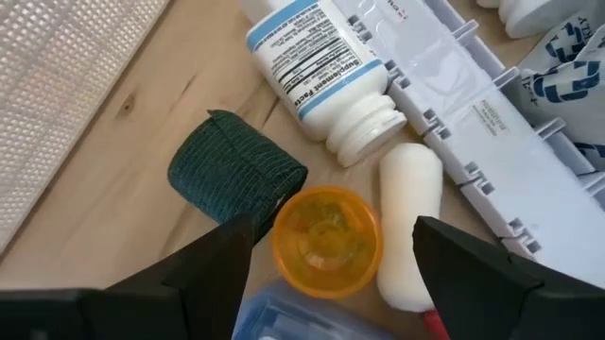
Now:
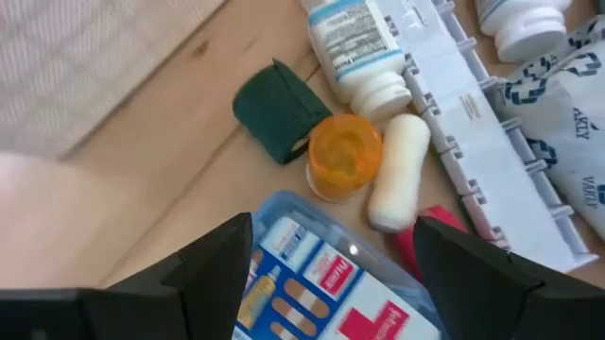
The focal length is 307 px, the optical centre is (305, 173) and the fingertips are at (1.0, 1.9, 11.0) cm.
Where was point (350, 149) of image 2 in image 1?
[335, 228]
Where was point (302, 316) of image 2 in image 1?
out of view
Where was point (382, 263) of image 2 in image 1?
out of view
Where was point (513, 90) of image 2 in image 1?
[547, 83]
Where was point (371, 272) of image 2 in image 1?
out of view
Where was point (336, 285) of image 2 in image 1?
out of view
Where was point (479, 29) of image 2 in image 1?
[475, 2]
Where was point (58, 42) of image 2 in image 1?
out of view
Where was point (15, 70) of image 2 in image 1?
out of view
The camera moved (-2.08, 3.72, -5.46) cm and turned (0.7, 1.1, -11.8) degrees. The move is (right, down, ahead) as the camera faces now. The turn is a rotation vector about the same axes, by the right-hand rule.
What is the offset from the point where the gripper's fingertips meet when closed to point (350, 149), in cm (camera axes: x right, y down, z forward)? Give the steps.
In image 1: (335, 228)
Lens distortion: small
With the camera's turn undone = (335, 228) rotated by (-0.7, -1.1, 11.8) degrees = (317, 236)
Parallax in y = 236 - 149 = 87 px
Pixels from centre = 236 - 173 = 63 px
Depth = (focal length * move down - pixels from centre * move ahead) / parallax = (307 * 3.72 - 63 * (-5.46)) / 87 = (1142.04 - (-343.98)) / 87 = 1486.02 / 87 = 17.1 cm
Right of the camera = (x - centre x) * depth / focal length = (350 - 305) * 17.1 / 307 = 2.5 cm
Down from the camera = (y - centre y) * depth / focal length = (149 - 173) * 17.1 / 307 = -1.3 cm
From the fingertips = (right, down, depth) - fingertips = (2.5, -1.3, 17.1) - (1.0, 1.9, 11.0) = (1.5, -3.2, 6.1) cm
Is that point where the fingertips would close? no
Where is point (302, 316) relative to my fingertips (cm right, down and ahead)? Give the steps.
In image 1: out of view, so can't triangulate
Depth ≈ 16.9 cm
Right of the camera = (x - centre x) * depth / focal length = (302 - 305) * 16.9 / 307 = -0.2 cm
Down from the camera = (y - centre y) * depth / focal length = (316 - 173) * 16.9 / 307 = 7.9 cm
From the fingertips = (right, down, depth) - fingertips = (-0.2, 7.9, 16.9) - (1.0, 1.9, 11.0) = (-1.2, 6.0, 5.9) cm
Is that point where the fingertips would close? no
